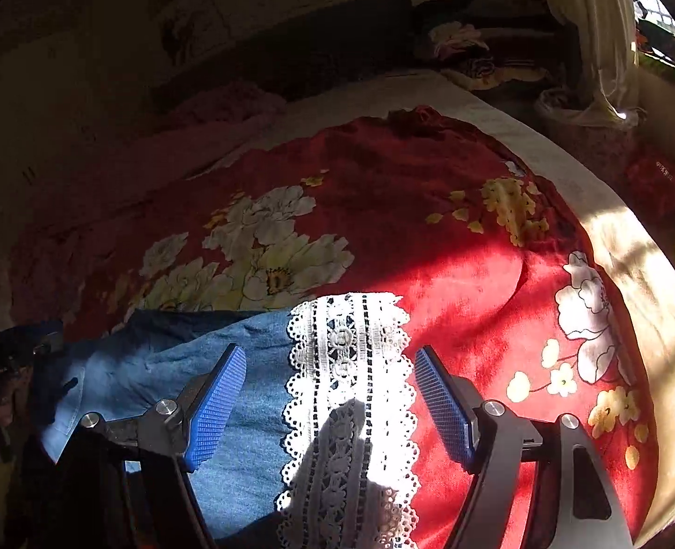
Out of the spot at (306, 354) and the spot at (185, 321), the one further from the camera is the spot at (185, 321).
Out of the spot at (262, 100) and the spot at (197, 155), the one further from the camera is the spot at (262, 100).
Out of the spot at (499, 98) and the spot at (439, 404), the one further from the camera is the spot at (499, 98).
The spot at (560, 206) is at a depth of 0.22 m.
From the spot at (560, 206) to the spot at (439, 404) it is 0.26 m.
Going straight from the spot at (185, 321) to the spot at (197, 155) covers 0.79 m.
